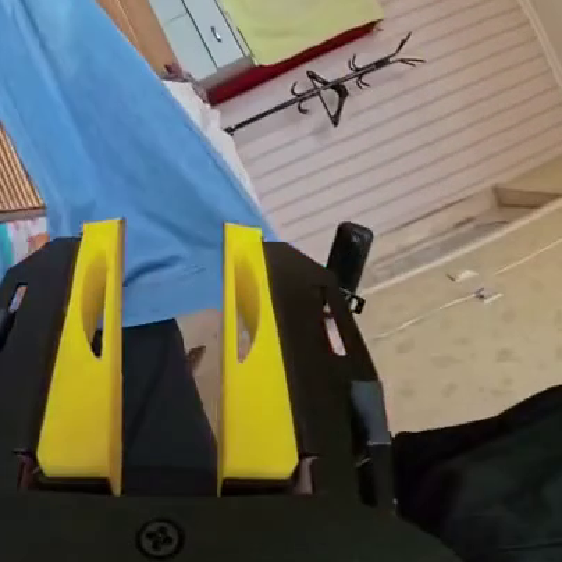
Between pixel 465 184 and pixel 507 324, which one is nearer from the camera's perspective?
pixel 507 324

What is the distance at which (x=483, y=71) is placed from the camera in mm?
2742

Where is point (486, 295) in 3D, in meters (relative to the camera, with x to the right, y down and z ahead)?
(0.865, 0.076, 1.570)

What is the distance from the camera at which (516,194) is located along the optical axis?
266.6 centimetres

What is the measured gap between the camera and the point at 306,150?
2907 millimetres

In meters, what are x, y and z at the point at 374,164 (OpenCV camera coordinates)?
(0.749, -0.868, 2.945)

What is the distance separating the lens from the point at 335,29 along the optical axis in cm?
237.2

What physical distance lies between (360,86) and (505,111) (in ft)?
4.167

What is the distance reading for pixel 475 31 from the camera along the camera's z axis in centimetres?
265.2

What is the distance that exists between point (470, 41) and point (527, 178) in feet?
3.818

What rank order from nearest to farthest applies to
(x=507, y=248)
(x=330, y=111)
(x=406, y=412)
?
(x=406, y=412), (x=507, y=248), (x=330, y=111)

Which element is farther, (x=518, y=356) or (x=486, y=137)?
(x=486, y=137)

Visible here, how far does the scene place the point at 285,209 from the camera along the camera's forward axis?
3056 mm

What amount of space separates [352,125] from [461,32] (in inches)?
49.18

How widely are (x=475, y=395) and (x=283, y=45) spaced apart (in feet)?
7.831

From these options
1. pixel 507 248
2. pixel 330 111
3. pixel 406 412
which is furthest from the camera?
pixel 330 111

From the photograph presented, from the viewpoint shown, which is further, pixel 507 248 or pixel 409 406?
pixel 507 248

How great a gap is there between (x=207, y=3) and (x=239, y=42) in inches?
13.81

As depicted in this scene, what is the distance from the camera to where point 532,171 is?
2.901m

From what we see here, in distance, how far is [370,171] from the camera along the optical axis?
116.64 inches

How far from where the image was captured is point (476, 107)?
2.820m

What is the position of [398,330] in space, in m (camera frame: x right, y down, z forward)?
(0.478, 0.201, 1.581)

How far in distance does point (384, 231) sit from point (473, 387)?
2.162 meters
